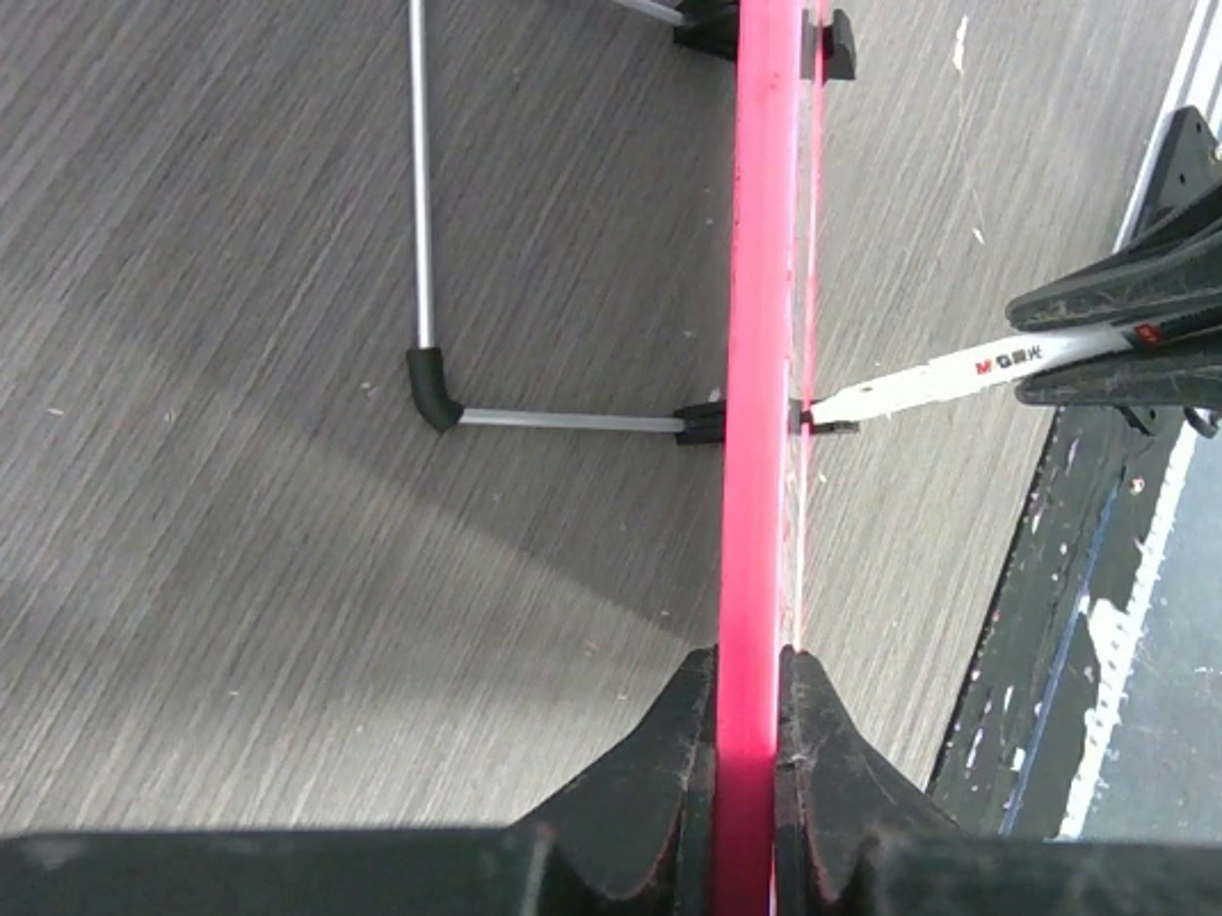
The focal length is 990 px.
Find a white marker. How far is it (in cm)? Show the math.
Position in the image: (981, 366)
Edges: (811, 416), (1116, 329)
Size in the image = √((1116 - 811)² + (416 - 329)²) = 317 px
Physical size ≈ 7.2 cm
Distance = focal length × physical size / size in the image = 990 × 7.2 / 317 = 22.5 cm
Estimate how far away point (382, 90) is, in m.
0.295
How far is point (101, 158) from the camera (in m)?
0.251
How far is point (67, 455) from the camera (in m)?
0.248
